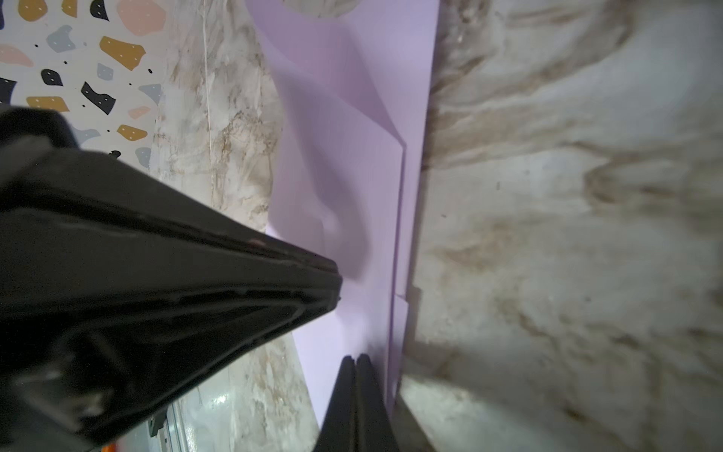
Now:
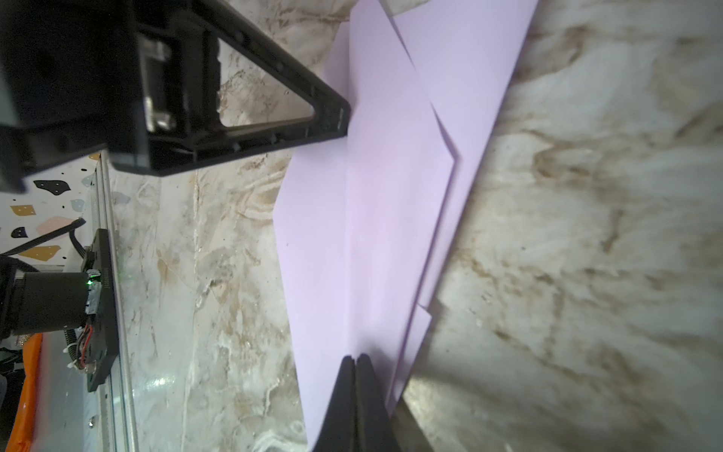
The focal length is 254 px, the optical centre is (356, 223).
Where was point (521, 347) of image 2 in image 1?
[604, 435]
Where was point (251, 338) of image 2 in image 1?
[283, 394]
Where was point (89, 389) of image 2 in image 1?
[151, 434]
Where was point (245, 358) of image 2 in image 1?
[280, 414]
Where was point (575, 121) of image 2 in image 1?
[637, 126]
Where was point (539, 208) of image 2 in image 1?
[601, 247]
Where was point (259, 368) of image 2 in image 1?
[294, 427]
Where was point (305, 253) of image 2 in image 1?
hidden
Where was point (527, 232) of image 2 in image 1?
[589, 280]
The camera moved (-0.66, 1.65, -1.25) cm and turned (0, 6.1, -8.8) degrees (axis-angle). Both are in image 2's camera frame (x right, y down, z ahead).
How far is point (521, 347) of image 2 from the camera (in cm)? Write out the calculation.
Same point in image 1: (604, 435)
Lens distortion: small, but non-square pixels can throw off triangulation
Depth by eye: about 7.1 cm
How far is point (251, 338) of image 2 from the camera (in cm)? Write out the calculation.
Same point in image 1: (283, 394)
Lens distortion: small, but non-square pixels can throw off triangulation
Depth by eye: about 14.1 cm
